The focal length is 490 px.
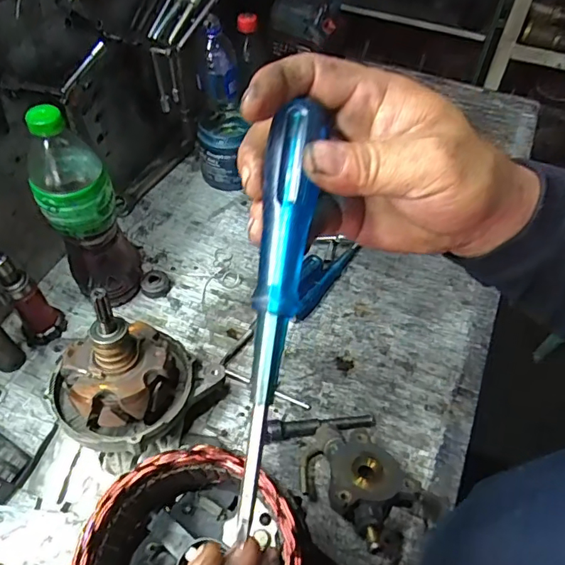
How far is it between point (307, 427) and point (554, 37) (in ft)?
4.236

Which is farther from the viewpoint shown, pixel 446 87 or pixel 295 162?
pixel 446 87

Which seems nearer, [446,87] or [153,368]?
[153,368]

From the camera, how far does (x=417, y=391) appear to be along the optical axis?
591mm

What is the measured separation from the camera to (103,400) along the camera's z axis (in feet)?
1.511

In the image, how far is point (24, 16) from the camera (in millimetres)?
498

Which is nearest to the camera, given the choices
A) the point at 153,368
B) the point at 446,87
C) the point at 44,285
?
the point at 153,368

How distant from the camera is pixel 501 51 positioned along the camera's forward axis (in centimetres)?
136.1

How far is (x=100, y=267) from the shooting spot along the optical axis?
1.953 ft

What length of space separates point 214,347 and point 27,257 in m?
0.272

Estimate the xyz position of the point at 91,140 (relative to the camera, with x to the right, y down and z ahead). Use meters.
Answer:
(-0.259, -0.193, 0.669)

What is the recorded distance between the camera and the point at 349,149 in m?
0.225

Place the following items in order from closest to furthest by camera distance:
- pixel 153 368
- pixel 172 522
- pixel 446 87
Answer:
pixel 172 522
pixel 153 368
pixel 446 87

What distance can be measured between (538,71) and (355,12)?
60.9cm

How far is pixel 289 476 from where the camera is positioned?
1.728 feet

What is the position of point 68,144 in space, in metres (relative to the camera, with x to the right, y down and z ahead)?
(-0.221, -0.143, 0.508)

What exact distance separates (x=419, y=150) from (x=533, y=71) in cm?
149.1

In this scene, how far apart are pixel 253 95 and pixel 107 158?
59.1cm

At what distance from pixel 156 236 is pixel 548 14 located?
1211mm

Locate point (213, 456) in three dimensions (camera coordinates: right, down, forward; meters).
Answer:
(-0.043, 0.107, 0.302)

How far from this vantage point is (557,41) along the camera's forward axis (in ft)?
4.240

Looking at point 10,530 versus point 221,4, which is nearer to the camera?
point 10,530

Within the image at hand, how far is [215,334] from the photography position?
0.628 metres
